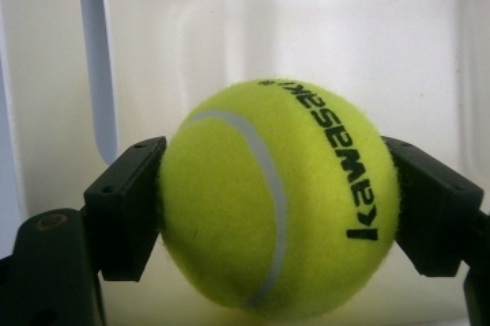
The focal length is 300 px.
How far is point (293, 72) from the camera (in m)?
0.220
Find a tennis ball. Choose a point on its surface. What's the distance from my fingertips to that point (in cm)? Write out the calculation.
Where the fingertips would meet: pixel (270, 180), depth ≈ 11.2 cm
Tennis ball: pixel (278, 181), depth ≈ 6.5 cm
Forward = object depth - fingertip depth = 6.5 - 11.2 = -4.7 cm
Right of the fingertips ≈ -0.2 cm
Down from the fingertips ≈ -0.2 cm
Total distance = sqrt(forward^2 + right^2 + down^2) = sqrt((-4.7)^2 + (-0.2)^2 + (-0.2)^2) = 4.7 cm
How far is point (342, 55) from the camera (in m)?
0.221
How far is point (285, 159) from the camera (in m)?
0.065
